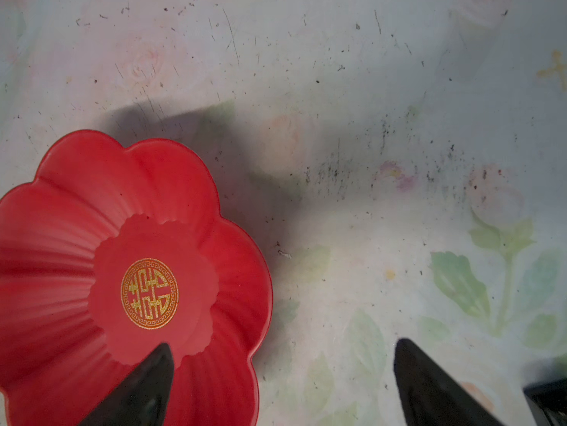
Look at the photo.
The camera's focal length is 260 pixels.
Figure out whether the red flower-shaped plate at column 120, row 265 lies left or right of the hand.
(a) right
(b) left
(b)
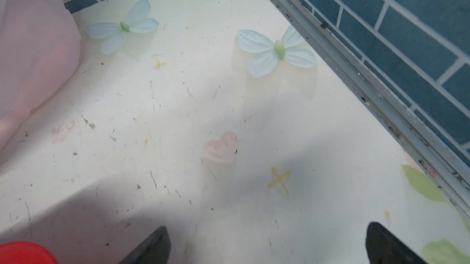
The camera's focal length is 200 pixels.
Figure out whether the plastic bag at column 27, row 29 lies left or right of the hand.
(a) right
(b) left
(b)
